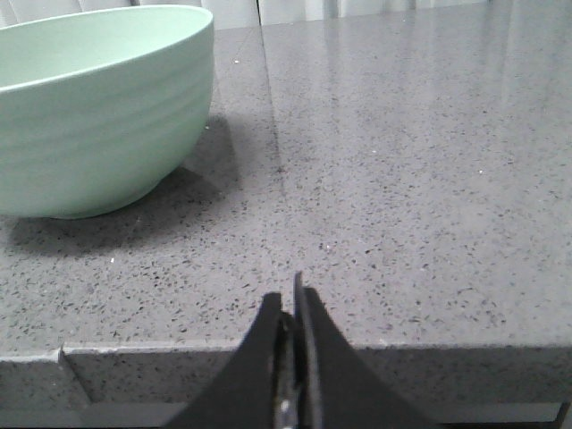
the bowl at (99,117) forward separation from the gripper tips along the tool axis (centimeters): 10
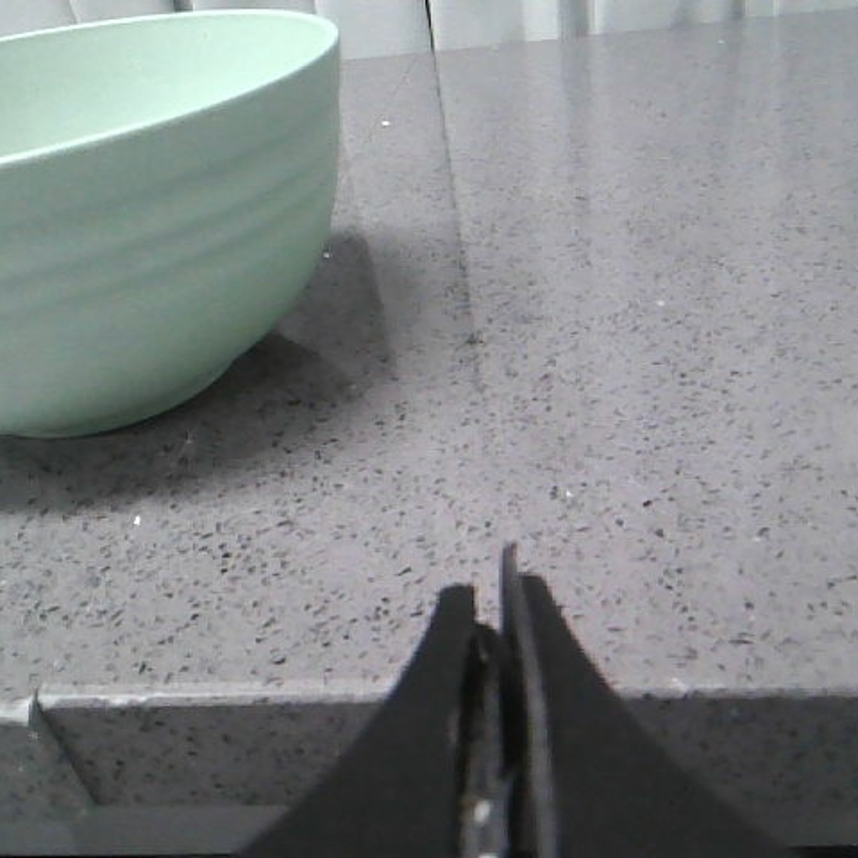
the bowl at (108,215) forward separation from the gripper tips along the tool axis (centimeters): 10
